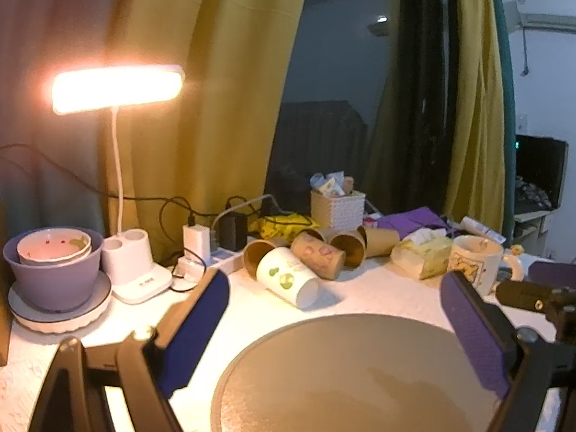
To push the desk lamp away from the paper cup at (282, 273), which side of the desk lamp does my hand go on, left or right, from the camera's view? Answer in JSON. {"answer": "right"}
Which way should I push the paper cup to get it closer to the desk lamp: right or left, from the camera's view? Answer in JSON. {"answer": "left"}
